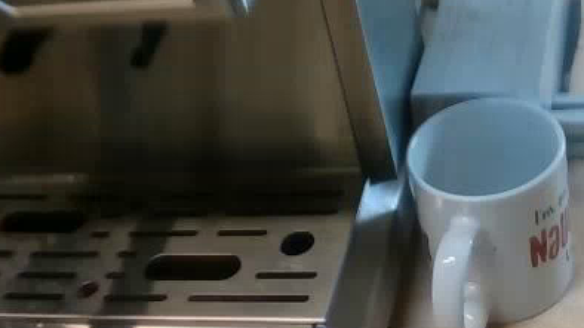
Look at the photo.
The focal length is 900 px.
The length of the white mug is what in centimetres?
12.1 cm

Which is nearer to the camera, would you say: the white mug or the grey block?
the white mug

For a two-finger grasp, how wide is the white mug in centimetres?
7.5 cm

